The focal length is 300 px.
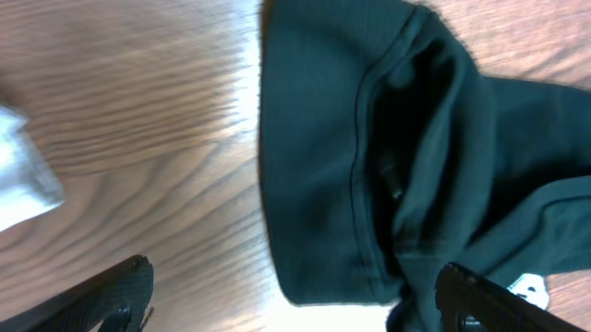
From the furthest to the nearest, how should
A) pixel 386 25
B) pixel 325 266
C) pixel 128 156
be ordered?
pixel 325 266 → pixel 128 156 → pixel 386 25

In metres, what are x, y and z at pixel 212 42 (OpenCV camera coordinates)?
(-0.043, -0.064, 0.153)

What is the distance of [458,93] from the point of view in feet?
0.466

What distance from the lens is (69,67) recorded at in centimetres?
14.4

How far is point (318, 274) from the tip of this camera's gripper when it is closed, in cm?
9.6

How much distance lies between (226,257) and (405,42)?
6.18 inches

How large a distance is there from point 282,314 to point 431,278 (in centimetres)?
11.3

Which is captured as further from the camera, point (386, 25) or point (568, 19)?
point (568, 19)

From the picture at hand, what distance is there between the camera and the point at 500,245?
0.143 m

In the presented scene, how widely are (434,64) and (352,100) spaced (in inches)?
1.82

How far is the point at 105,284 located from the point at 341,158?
13.0cm

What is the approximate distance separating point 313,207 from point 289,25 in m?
0.100

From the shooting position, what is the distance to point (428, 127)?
5.40 inches

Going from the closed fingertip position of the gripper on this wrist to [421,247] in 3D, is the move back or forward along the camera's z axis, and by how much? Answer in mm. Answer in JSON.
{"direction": "forward", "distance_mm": 50}

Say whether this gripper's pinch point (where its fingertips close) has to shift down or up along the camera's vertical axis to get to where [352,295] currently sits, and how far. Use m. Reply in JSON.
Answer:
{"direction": "down", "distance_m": 0.043}

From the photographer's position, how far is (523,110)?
0.598 ft

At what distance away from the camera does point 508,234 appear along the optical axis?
14.4 centimetres

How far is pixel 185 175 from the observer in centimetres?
17.0

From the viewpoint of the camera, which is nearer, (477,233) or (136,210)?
(477,233)

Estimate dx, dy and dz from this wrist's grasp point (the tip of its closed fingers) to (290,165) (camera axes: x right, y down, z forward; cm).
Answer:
(-0.3, -3.4, 8.0)

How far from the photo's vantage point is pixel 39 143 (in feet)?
0.494

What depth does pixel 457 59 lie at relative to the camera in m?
0.126

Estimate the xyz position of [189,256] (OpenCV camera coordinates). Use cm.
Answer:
(-6.6, 5.6, 18.5)

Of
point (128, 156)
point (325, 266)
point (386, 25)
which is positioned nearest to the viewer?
point (386, 25)

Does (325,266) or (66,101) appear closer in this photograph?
(66,101)

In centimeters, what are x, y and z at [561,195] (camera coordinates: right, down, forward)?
(14.0, 1.5, 15.7)

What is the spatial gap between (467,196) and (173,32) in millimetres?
165
